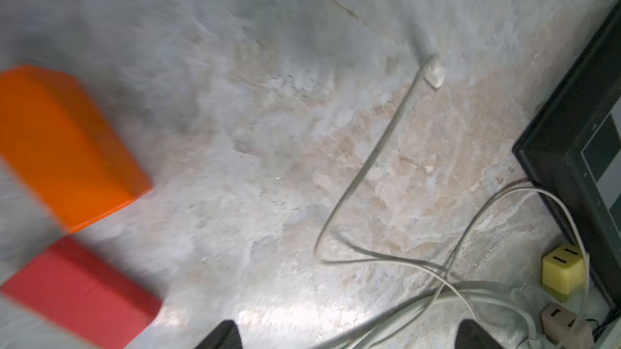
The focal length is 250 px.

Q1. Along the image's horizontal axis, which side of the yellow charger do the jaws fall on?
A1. left

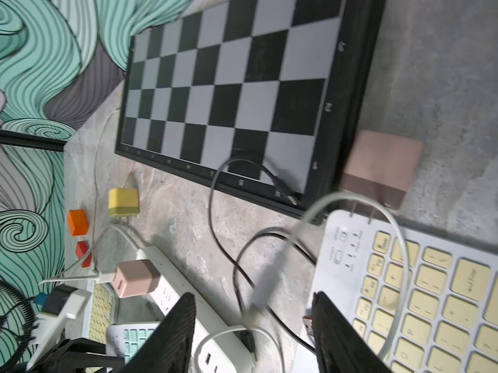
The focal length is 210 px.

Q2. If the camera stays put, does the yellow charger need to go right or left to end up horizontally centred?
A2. right

